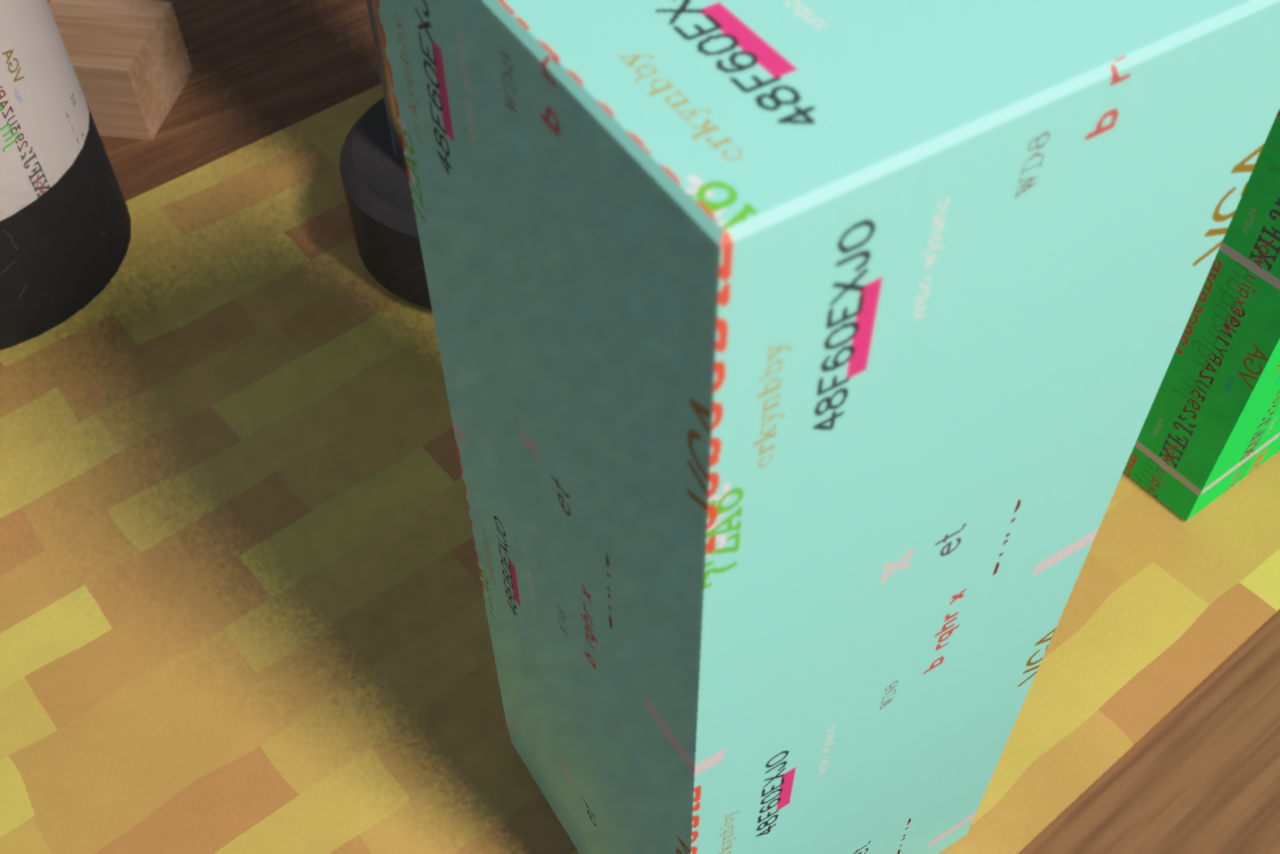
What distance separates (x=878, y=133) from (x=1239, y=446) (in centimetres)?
24.2

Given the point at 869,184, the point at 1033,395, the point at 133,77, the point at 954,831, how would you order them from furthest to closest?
the point at 133,77 > the point at 954,831 > the point at 1033,395 > the point at 869,184

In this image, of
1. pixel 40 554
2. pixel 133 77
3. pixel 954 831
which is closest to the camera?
pixel 954 831

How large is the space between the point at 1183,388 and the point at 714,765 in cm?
18.6

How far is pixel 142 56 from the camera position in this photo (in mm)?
427

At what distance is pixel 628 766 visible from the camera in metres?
0.210

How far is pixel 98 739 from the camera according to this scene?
30.1 centimetres

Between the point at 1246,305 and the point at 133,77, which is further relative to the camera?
the point at 133,77

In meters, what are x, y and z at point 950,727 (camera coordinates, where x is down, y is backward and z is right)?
(0.050, -0.227, 0.052)

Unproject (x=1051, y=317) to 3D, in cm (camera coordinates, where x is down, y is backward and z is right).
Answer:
(-1.2, -14.6, 4.4)

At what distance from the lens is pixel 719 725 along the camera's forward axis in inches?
6.76

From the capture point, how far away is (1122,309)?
6.06 inches

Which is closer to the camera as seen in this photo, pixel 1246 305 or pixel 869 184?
pixel 869 184

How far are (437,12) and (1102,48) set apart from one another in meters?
0.066

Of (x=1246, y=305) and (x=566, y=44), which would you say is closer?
(x=566, y=44)

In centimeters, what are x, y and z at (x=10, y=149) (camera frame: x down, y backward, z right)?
(-7.0, -34.4, -15.9)

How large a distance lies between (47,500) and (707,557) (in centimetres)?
25.7

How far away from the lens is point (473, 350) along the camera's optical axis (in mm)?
186

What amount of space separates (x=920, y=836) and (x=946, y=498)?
0.412 feet

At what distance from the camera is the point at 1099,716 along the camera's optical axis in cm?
30.2

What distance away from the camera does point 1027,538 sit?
0.612 feet

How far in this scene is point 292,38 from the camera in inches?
18.67

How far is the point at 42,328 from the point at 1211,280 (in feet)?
0.996
